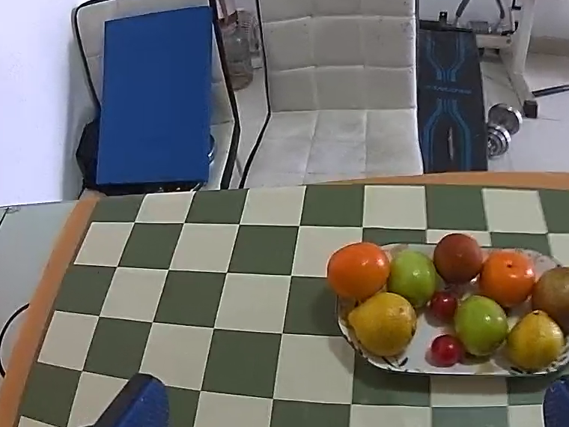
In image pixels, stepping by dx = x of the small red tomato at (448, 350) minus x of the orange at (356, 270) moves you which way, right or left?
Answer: Right
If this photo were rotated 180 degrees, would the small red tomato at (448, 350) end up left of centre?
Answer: Yes
